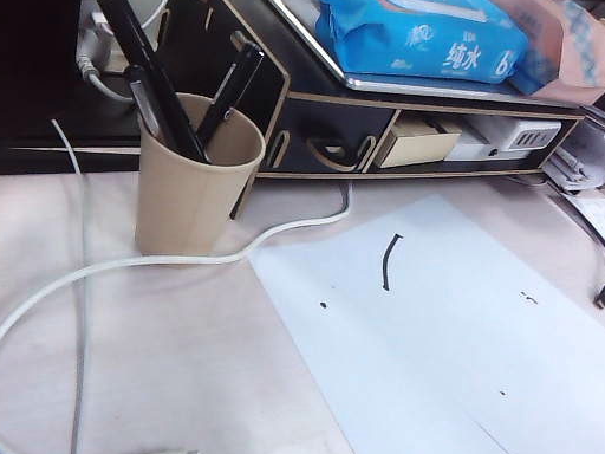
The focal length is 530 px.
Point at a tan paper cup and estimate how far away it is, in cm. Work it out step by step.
Location: (187, 198)
Edges: (140, 181), (245, 184)
Span in pixels = sqrt((245 - 140)^2 + (184 - 181)^2) = 105 px
Real span: about 6.2 cm
Distance from the camera = focal length * real span / span in pixels = 530 * 6.2 / 105 = 31.3 cm
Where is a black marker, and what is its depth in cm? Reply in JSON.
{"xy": [236, 80], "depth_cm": 32.7}
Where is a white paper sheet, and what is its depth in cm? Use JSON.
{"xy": [479, 396], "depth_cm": 36.9}
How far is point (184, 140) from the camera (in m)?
0.32
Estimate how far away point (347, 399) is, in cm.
33.1
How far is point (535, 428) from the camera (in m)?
0.36
